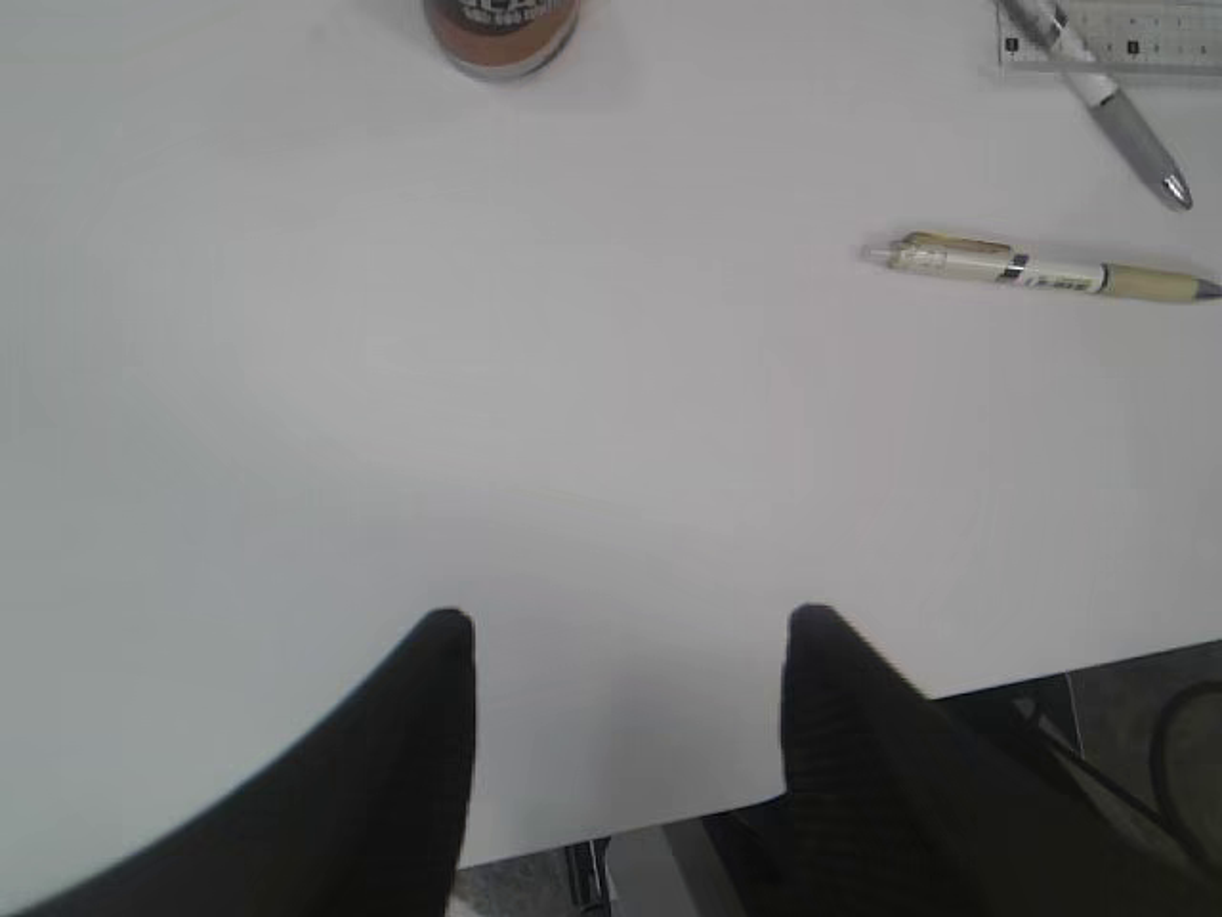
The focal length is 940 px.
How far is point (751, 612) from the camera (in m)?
0.359
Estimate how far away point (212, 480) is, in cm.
34.1
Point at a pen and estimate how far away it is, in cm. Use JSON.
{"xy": [1089, 85], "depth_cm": 37.6}
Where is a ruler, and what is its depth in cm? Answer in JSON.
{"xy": [1173, 39], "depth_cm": 38.2}
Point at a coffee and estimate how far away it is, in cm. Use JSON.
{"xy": [499, 39], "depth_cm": 31.8}
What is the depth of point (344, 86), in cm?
35.2
